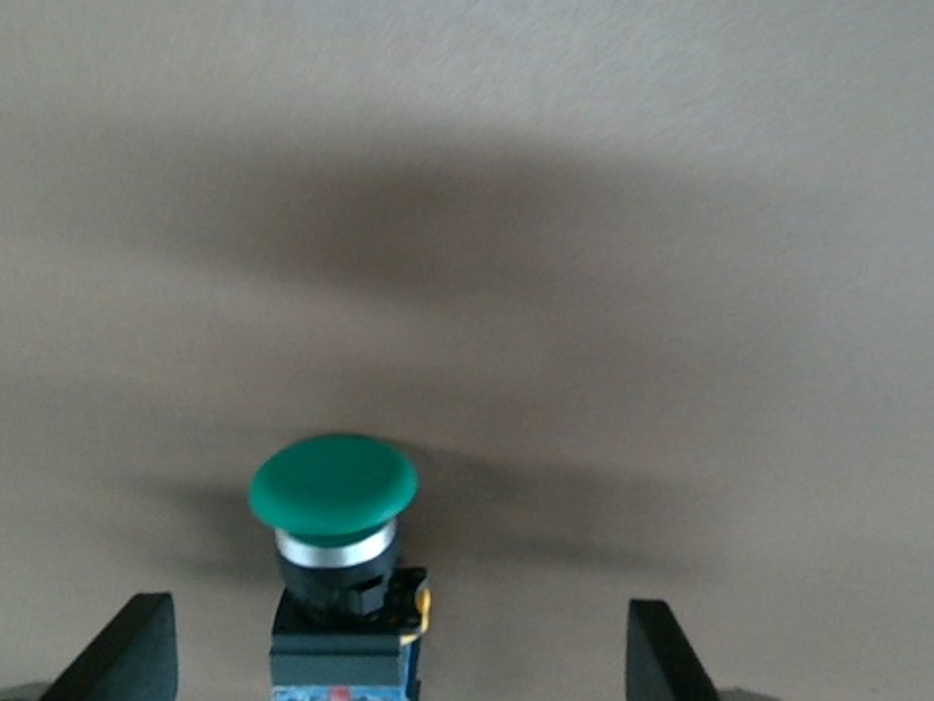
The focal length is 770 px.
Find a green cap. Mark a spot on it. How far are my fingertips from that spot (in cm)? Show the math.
Where the fingertips would meet: at (408, 618), depth ≈ 16.4 cm
Green cap: at (331, 484), depth ≈ 18.0 cm
Forward = object depth − fingertip depth = 18.0 − 16.4 = 1.6 cm
Right of the fingertips ≈ -1.9 cm
Down from the fingertips ≈ -2.5 cm
Distance = √(forward² + right² + down²) = √(1.6² + (-1.9)² + (-2.5)²) = 3.5 cm
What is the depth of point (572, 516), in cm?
20.7
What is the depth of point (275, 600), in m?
0.217
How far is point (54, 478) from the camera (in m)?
0.207
